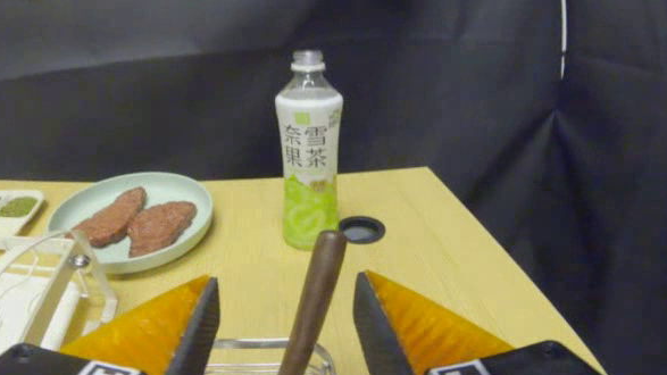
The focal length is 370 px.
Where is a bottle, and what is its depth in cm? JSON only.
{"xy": [306, 102], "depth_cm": 31.4}
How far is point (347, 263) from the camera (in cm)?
35.5
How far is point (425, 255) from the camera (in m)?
0.358
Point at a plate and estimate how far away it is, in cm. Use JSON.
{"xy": [169, 188], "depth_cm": 49.0}
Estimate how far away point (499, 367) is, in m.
0.061
